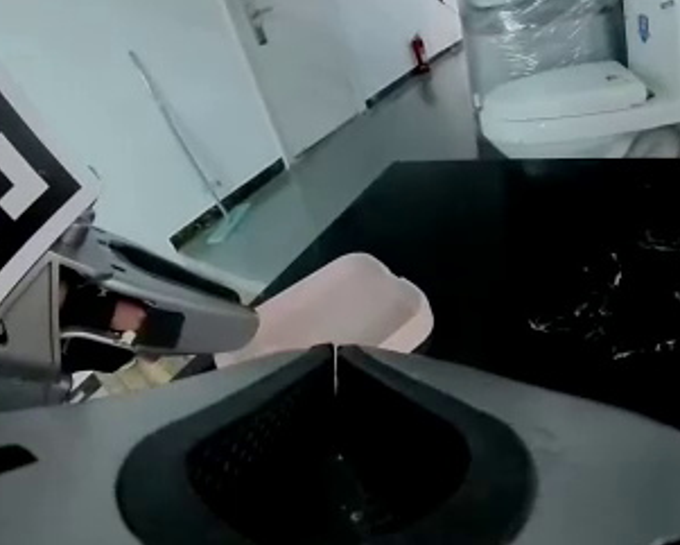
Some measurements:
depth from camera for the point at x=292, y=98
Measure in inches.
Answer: The point at x=292, y=98 sits about 82.3 inches away.
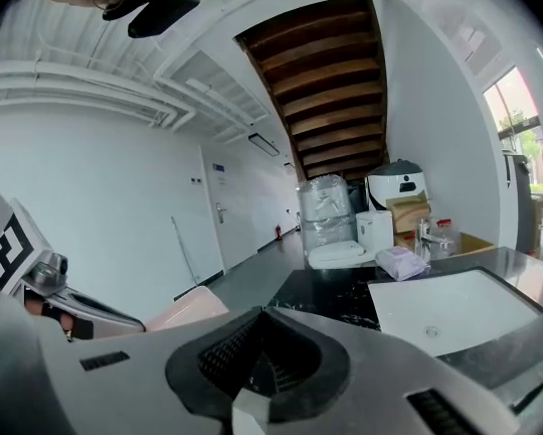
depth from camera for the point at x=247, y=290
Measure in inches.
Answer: The point at x=247, y=290 sits about 64.1 inches away.
